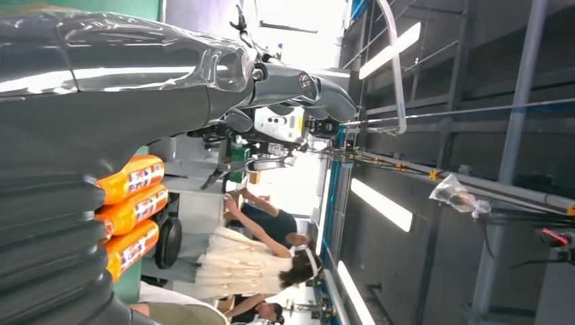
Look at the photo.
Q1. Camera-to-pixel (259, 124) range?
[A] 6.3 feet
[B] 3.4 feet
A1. A

